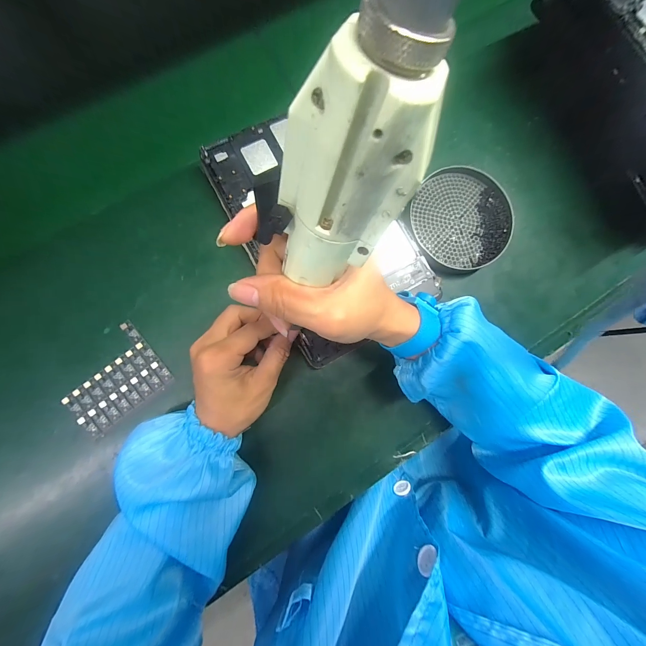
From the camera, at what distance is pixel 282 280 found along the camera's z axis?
0.14 meters

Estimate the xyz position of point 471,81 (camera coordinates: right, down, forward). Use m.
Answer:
(0.176, -0.287, 0.323)

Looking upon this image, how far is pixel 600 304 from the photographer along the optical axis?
319mm

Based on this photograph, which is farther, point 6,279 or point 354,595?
point 6,279

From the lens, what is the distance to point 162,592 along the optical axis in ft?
0.68

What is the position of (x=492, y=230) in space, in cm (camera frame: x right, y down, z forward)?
(18.9, -10.4, 30.4)

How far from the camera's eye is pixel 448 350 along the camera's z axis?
18.3 cm

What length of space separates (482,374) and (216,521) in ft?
0.78

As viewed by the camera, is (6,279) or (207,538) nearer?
(207,538)

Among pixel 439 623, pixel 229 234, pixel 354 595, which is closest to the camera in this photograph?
pixel 229 234

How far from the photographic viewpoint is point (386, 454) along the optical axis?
28.5 centimetres

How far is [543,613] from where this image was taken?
159mm

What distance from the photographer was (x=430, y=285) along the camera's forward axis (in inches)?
10.84

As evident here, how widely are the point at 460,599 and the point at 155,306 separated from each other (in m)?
0.34

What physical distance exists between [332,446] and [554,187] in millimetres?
387

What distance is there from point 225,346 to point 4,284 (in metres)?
0.26

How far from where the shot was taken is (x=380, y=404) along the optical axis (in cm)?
29.0

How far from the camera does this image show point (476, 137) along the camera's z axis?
1.077 feet

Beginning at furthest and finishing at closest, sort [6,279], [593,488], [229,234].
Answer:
[6,279] > [593,488] > [229,234]

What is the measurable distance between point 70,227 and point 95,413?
0.652 ft

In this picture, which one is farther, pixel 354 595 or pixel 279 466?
pixel 279 466

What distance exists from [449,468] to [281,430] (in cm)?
23.2

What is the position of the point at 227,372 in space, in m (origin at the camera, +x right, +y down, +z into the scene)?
(-0.073, 0.038, 0.207)
